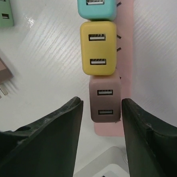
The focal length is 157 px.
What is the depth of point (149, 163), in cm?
6.3
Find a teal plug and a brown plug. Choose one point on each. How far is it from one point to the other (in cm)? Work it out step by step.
Teal plug: at (97, 1), depth ≈ 10.6 cm
Brown plug: at (104, 99), depth ≈ 12.9 cm
Offset across the image ≈ 7.0 cm
Depth offset = 12.9 − 10.6 = 2.3 cm
Straight-line distance = √(offset across the image² + depth offset²) = √(7.0² + 2.3²) = 7.4 cm
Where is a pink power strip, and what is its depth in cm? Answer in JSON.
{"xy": [126, 33], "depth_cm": 15.3}
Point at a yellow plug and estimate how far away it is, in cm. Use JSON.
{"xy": [98, 47], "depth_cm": 11.5}
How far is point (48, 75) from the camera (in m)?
0.205
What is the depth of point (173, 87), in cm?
19.7
